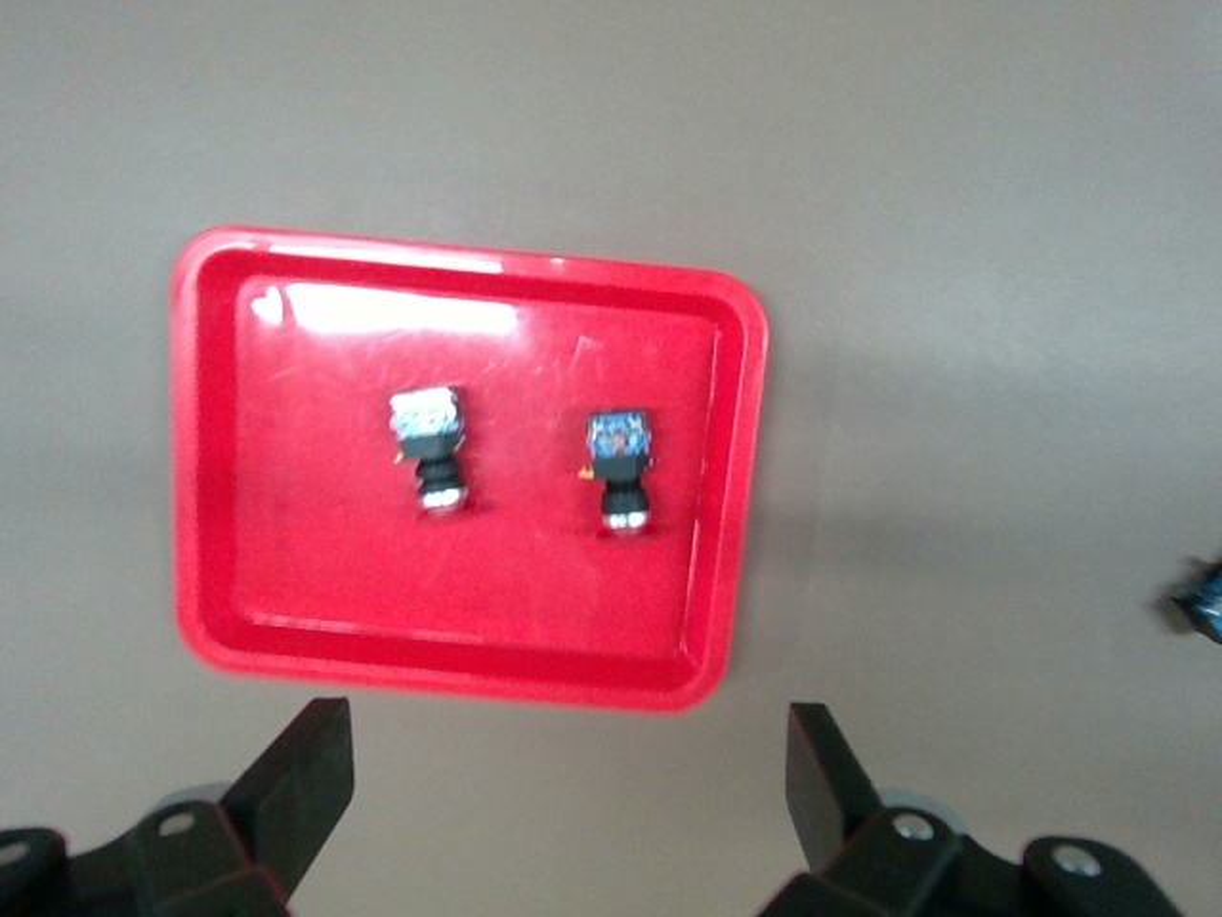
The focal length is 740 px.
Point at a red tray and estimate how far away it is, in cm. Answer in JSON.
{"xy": [316, 572], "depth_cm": 46.3}
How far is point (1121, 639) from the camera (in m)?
0.481
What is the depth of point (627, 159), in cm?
42.3
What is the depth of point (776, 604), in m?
0.473
